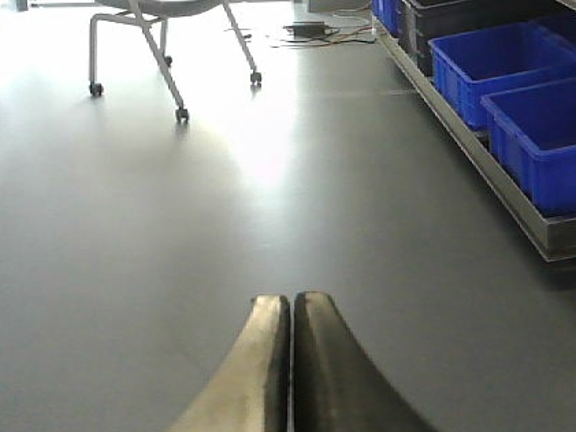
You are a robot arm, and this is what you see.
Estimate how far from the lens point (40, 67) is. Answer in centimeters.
317 cm
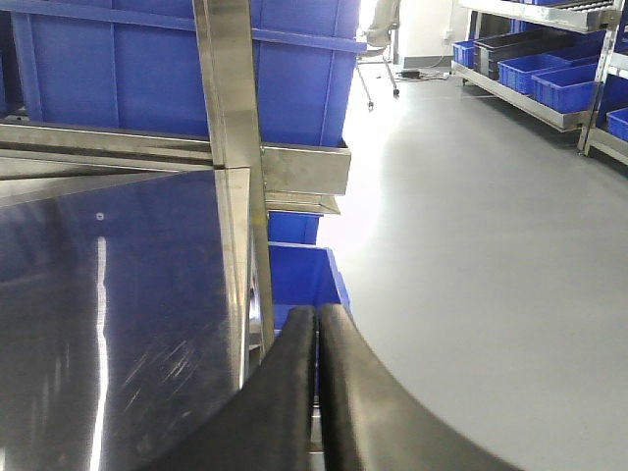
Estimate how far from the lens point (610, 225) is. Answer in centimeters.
213 cm
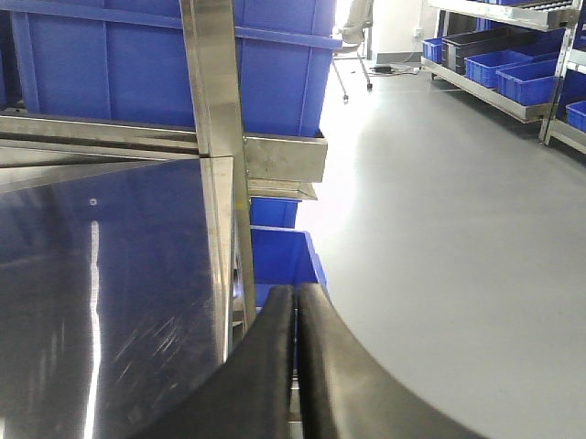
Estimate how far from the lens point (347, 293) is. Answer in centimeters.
161 cm
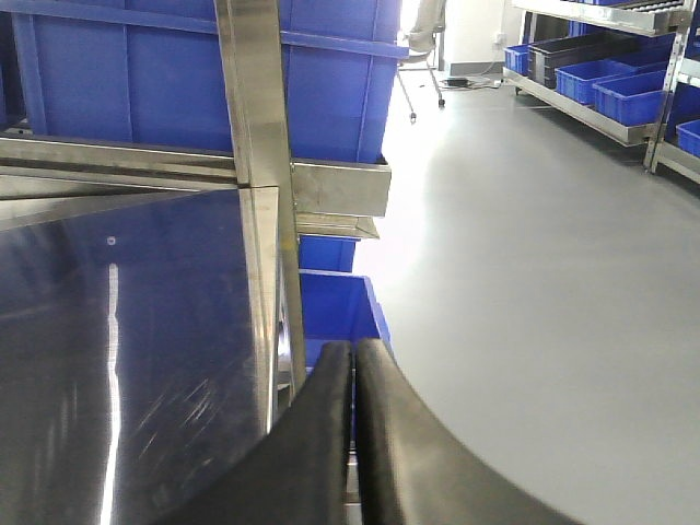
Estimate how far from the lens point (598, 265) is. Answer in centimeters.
204 cm
